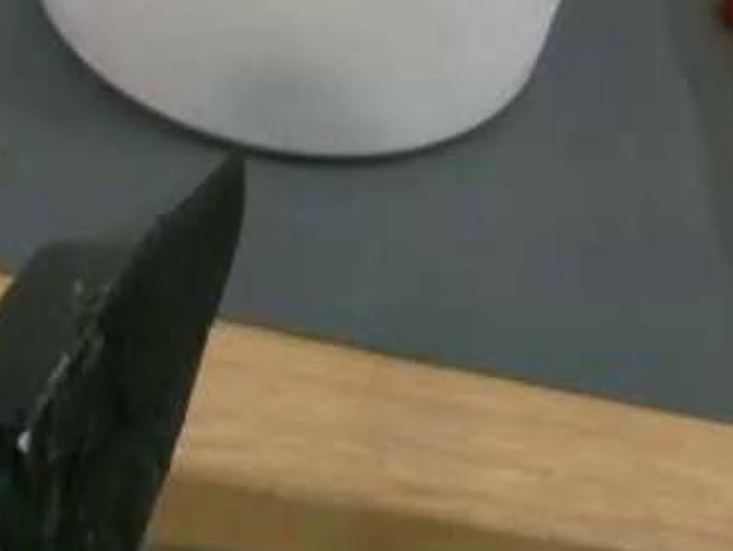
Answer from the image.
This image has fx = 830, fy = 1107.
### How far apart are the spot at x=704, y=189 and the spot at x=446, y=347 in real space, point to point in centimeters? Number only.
12.1

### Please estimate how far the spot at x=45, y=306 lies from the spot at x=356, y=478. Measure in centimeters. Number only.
11.8

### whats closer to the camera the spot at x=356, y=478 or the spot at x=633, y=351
spot at x=356, y=478

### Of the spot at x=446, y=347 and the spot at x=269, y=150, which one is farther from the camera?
spot at x=269, y=150

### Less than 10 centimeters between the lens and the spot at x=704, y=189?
no

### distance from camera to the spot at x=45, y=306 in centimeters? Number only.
9.6

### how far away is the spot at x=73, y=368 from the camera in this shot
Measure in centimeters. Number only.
8.9

